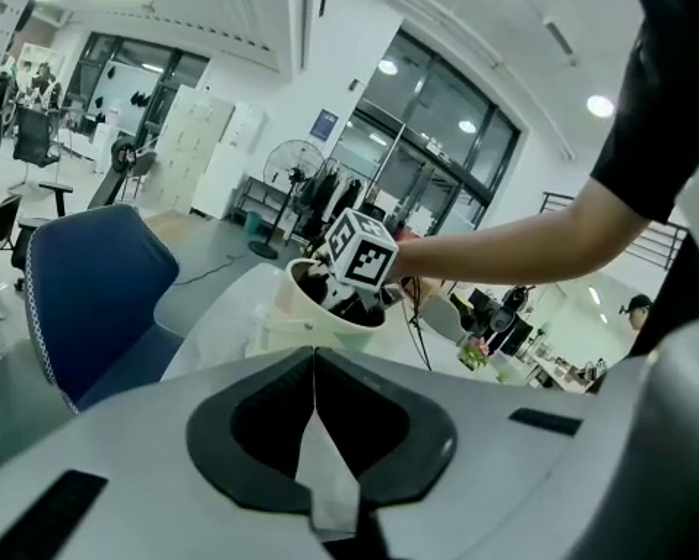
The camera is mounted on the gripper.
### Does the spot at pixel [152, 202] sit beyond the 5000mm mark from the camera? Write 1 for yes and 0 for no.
0

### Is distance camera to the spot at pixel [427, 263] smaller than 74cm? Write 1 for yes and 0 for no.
1

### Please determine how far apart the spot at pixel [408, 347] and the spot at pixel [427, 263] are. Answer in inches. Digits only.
20.8

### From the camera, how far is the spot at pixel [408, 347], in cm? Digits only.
75.3

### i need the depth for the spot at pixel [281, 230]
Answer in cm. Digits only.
343.4

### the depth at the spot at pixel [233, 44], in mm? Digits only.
1870

